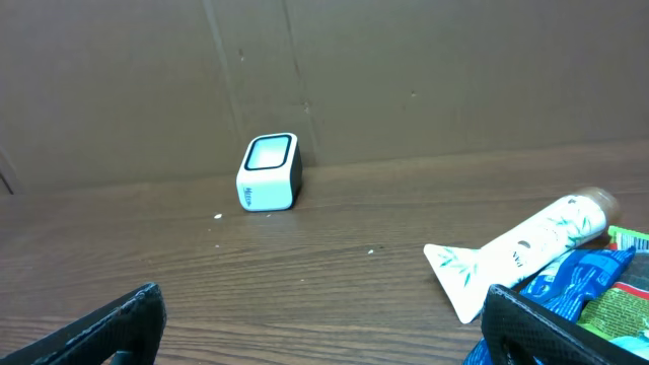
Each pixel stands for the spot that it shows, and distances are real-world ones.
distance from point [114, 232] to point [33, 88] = 43.1 cm.
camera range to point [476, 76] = 53.1 cm.
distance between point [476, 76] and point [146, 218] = 61.0 cm.
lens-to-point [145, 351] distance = 8.6 cm.
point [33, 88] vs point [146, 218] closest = Point [146, 218].
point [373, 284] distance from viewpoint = 34.3 cm.
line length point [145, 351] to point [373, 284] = 28.4 cm.
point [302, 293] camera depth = 35.1 cm.
